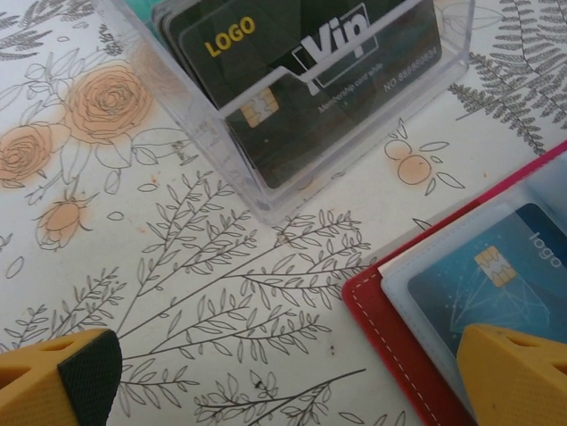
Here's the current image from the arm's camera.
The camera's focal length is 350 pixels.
- Which one is more in the foreground, the surface at 365,38 or the surface at 279,74?
- The surface at 279,74
- Determine whether the surface at 479,388 is positioned farther from the camera than the surface at 125,374. Return a boolean.
- False
- Can you see whether the surface at 192,375 or the surface at 150,148 is farther from the camera?
- The surface at 150,148
- I'd like the distance from the camera to the surface at 80,380. Measure in cm.
- 7.8 cm
- Distance from the surface at 80,380 to the surface at 192,375? Measure in cm.
- 3.9 cm
- Judging from the image, how far is the surface at 125,374 from the surface at 150,148? Measure in cm.
- 8.3 cm
- Determine the distance from the surface at 479,388 to the surface at 365,38. Measure in cm.
- 10.6 cm
